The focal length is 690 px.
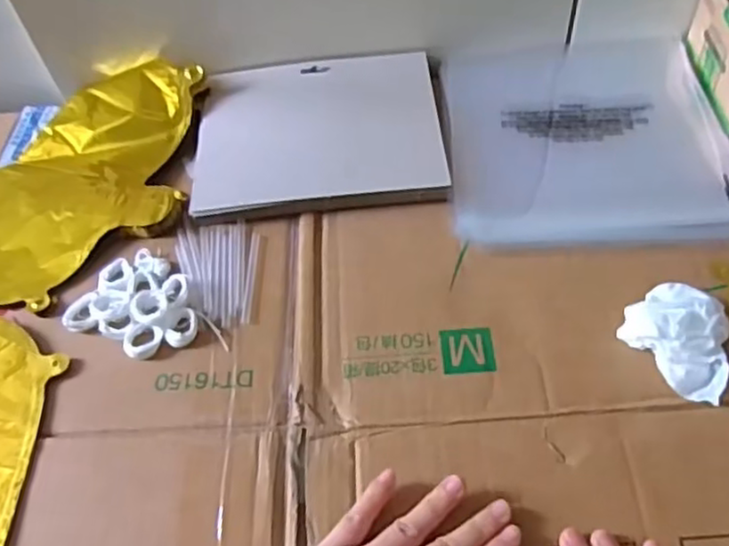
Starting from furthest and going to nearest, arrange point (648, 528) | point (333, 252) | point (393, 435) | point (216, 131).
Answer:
point (216, 131) > point (333, 252) > point (393, 435) > point (648, 528)

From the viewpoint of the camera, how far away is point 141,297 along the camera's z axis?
473mm

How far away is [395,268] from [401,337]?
5.7cm

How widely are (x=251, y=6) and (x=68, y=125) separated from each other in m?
0.19

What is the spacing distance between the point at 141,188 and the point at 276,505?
10.97 inches

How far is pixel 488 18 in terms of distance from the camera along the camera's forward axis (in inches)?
25.78

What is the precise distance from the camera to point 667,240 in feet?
1.60

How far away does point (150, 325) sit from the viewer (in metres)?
0.47

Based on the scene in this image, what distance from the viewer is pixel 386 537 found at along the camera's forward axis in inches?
14.38

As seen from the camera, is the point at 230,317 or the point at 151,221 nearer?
the point at 230,317

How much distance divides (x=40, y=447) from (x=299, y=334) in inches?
6.91

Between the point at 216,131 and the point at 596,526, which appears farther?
the point at 216,131

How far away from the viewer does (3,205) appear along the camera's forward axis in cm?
54.9

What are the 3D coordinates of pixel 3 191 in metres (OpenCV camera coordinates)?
(-0.292, -0.066, 0.559)

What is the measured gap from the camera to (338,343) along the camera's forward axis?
1.503ft

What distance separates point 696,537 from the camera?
37.0 centimetres

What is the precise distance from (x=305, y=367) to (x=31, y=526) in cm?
18.5

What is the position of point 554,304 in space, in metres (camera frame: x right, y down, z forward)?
(0.128, 0.021, 0.465)

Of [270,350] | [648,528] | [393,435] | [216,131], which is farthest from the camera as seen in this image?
[216,131]

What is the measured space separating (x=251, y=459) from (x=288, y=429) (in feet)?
0.09

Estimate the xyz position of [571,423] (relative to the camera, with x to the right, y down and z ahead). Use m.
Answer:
(0.124, 0.091, 0.412)

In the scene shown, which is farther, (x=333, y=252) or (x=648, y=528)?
(x=333, y=252)

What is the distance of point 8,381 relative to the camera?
44.9cm
